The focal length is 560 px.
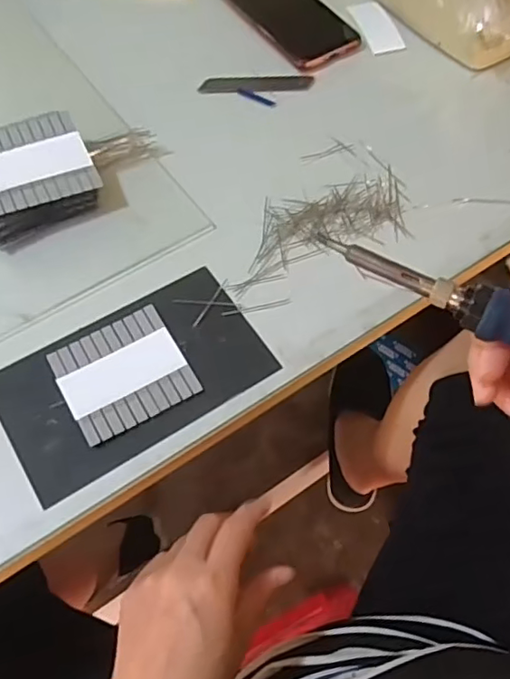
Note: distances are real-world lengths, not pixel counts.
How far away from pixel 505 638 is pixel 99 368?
36.8 cm

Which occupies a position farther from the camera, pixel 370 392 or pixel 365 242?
pixel 370 392

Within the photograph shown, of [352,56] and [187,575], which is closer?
[187,575]

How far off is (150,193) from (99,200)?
1.54 inches

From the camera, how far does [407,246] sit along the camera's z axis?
43.9 centimetres

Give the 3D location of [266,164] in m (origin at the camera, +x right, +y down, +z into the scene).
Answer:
(0.012, -0.145, 0.486)

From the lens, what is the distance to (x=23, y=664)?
18.95 inches

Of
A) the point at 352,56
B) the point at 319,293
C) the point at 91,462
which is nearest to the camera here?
the point at 91,462

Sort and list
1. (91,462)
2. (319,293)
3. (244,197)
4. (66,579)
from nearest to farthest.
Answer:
1. (91,462)
2. (319,293)
3. (244,197)
4. (66,579)

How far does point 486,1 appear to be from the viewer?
0.486 meters

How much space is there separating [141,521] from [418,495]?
60.8 centimetres

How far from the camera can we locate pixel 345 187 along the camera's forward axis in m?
0.465

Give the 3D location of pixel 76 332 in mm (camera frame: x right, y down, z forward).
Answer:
(-122, -3, 412)

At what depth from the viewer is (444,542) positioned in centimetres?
44.6

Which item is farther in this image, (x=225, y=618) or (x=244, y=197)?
(x=244, y=197)

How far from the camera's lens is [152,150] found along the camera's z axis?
492 millimetres

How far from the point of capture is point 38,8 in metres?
0.609

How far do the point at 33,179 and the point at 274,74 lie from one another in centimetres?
24.1

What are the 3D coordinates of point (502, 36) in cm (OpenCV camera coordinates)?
(22.7, -27.4, 51.3)

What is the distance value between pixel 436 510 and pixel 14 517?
1.033ft

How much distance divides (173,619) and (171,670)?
2.5 centimetres

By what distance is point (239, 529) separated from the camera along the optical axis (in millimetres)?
348

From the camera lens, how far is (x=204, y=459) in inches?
43.94
